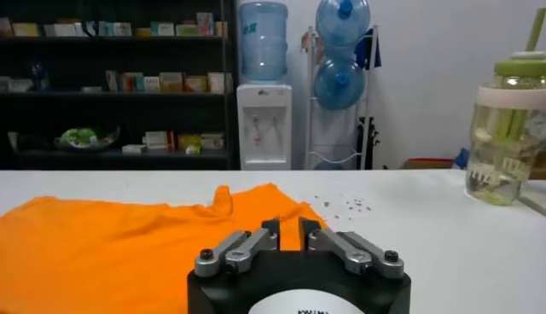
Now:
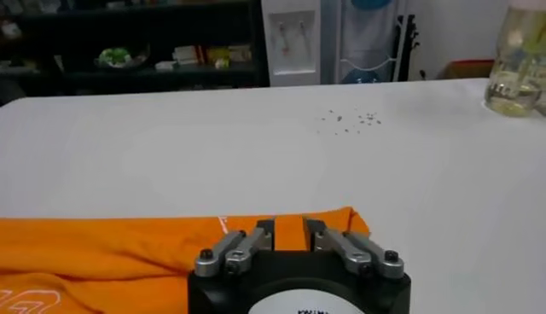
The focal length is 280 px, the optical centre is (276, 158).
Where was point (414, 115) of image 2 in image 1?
[403, 202]
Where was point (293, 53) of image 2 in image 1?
[264, 143]
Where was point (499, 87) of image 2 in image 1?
[480, 176]
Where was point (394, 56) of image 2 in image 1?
[359, 151]
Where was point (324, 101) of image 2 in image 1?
[307, 185]
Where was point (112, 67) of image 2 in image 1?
[74, 147]
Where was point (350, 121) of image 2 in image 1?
[338, 207]
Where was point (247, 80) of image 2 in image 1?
[217, 167]
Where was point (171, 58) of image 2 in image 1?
[141, 142]
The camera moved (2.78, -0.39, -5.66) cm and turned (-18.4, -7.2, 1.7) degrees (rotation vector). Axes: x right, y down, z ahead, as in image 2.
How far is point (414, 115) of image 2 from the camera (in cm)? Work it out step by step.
Match in image 1: (403, 202)
Lens distortion: small
Without the rotation = (403, 202) rotated by (18.4, 7.2, -1.7) degrees = (449, 106)
Disparity in x = 449 − 414 = 35 px
Pixels from centre = 449 − 276 = 173 px
Depth = (focal length × move right − pixels from centre × move ahead) / disparity = (280 × 2.78 − 173 × (-5.66)) / 35 = (778.4 − (-979.18)) / 35 = 1757.58 / 35 = 50.2 cm
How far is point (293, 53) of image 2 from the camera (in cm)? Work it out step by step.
Match in image 1: (264, 143)
Lens distortion: small
Without the rotation = (264, 143) rotated by (18.4, 7.2, -1.7) degrees = (298, 47)
Disparity in y = 47 − 53 = -6 px, too small to triangulate
Depth ≈ 157.1 cm
